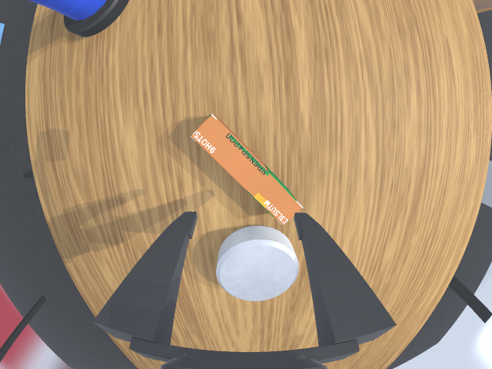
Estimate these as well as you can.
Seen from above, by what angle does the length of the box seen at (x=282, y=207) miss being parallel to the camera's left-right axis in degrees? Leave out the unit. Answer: 46
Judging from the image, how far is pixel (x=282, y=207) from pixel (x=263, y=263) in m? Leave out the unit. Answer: 0.059
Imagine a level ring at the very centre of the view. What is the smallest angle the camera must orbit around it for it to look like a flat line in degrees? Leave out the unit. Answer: 73
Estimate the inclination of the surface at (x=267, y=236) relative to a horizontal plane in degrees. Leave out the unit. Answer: 89
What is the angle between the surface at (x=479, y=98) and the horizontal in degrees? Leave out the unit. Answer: 0
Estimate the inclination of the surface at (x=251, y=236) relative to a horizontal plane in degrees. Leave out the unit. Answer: 89
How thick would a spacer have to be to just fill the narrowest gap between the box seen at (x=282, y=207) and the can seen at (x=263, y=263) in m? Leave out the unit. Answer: 0.017
